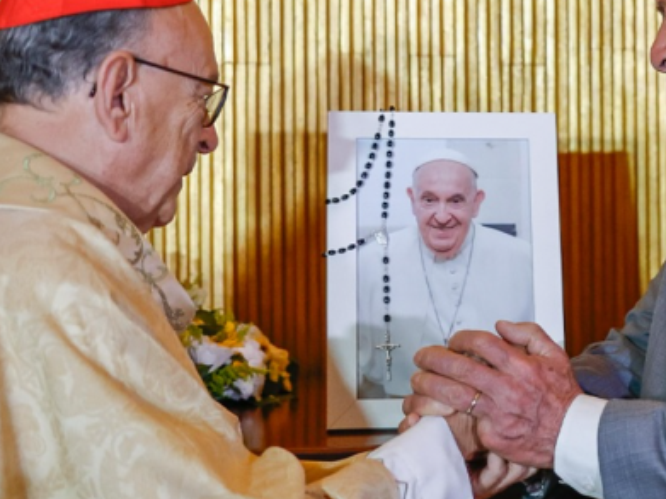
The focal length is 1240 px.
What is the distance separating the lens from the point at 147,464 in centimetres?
141

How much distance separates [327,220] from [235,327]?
0.35m

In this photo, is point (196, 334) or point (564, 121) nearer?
point (196, 334)

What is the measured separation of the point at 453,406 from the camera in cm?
211

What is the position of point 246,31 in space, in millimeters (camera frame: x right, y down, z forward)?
(-218, -548, 3119)

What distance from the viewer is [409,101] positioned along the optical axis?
3.16 meters

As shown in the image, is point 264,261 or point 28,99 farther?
point 264,261

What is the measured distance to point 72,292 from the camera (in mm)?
1446

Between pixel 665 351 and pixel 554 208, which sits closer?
pixel 665 351

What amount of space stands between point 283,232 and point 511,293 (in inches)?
27.1

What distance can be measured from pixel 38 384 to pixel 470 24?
200 centimetres

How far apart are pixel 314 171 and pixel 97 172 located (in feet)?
4.82

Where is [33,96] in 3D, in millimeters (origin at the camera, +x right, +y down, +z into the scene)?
(-400, -205, 1684)

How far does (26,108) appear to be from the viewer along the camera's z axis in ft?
5.54

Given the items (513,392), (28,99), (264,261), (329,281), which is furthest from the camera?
(264,261)

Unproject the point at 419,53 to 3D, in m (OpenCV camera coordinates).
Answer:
(0.22, -0.50, 3.16)

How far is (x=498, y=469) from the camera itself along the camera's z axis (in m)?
2.12

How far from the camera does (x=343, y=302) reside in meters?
2.68

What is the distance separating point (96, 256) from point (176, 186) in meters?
0.35

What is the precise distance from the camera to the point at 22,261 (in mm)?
1458

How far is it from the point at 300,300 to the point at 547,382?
47.9 inches

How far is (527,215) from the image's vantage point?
2.74 meters

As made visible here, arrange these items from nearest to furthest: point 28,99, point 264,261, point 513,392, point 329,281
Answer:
point 28,99 → point 513,392 → point 329,281 → point 264,261
